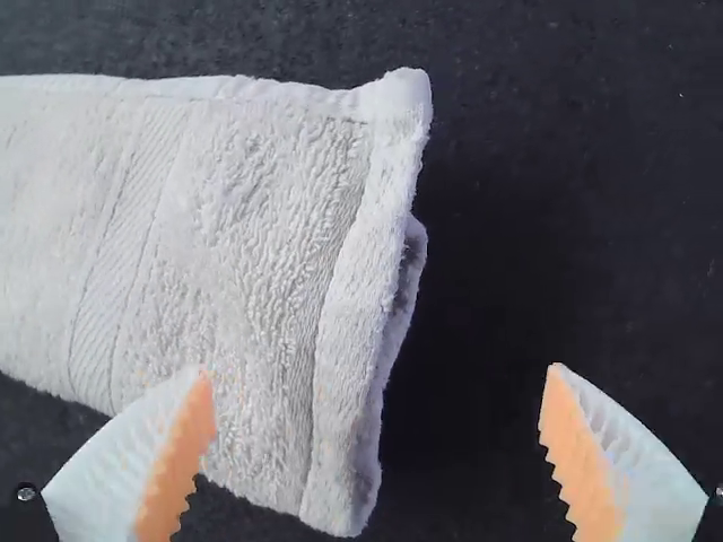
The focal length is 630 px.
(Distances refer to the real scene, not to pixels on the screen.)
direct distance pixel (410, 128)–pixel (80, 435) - 146 mm
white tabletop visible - no
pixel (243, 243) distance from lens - 139 mm
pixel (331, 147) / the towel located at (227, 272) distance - 37 mm
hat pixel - no hat in view
